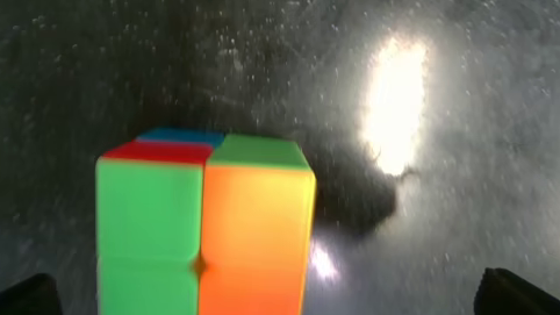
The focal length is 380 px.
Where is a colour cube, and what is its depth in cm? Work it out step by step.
Position in the image: (205, 194)
Endpoints: (97, 237), (307, 252)
Span in pixels = √((307 − 97)² + (252 − 237)²) = 211 px
Real span ≈ 5.2 cm
Distance = focal length × real span / span in pixels = 380 × 5.2 / 211 = 9.4 cm
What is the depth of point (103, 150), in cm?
13.8
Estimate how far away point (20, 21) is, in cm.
13.0
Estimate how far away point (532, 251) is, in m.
0.139
